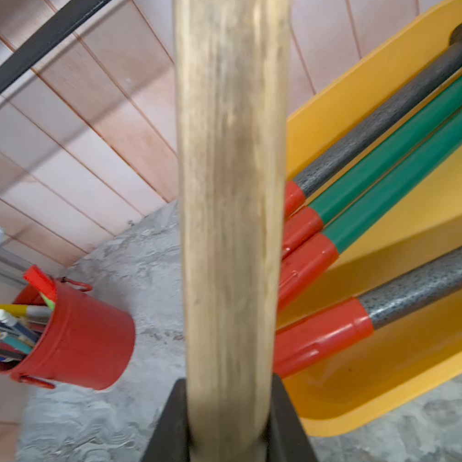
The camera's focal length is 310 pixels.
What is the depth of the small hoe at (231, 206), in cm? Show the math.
Actual size: about 1.9 cm
Edge pixels: (181, 206), (282, 206)
Apparent size = 282 - 181 = 101 px
Depth = focal length * actual size / apparent size = 310 * 1.9 / 101 = 5.8 cm
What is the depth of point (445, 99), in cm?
27.5
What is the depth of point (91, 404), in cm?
36.5
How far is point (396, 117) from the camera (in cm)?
28.0
